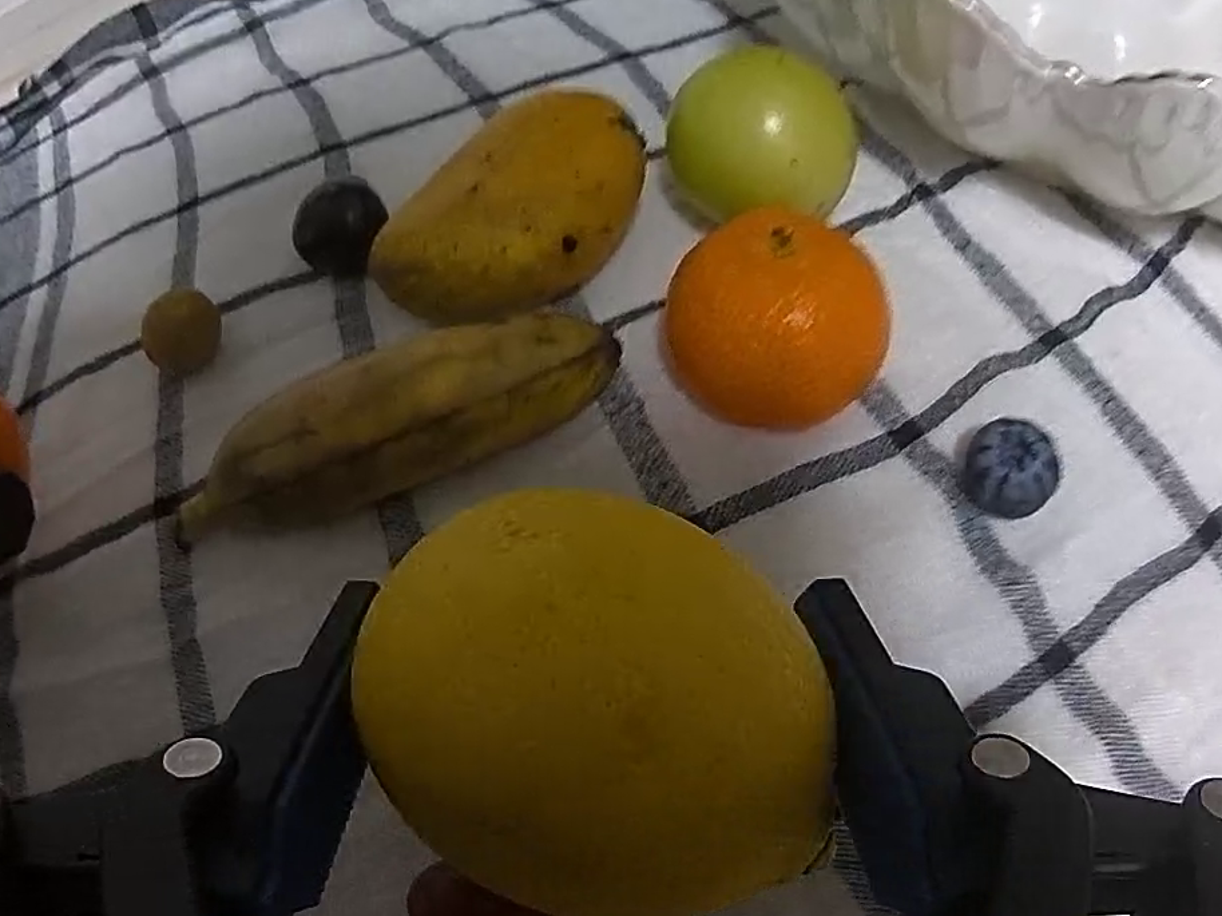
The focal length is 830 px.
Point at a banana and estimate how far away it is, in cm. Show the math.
Pixel: (354, 432)
Edges: (365, 354), (417, 485)
Apparent size = sqrt((417 - 365)**2 + (485 - 354)**2) = 141 px
Actual size ~ 2.9 cm
Depth = focal length * actual size / apparent size = 830 * 2.9 / 141 = 17.1 cm
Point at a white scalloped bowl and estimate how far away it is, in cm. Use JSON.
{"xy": [1134, 40], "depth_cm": 26.7}
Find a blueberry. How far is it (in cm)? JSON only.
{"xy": [1008, 475], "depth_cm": 14.7}
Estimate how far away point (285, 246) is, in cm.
23.3
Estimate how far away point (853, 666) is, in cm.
8.7
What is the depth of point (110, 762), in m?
0.136
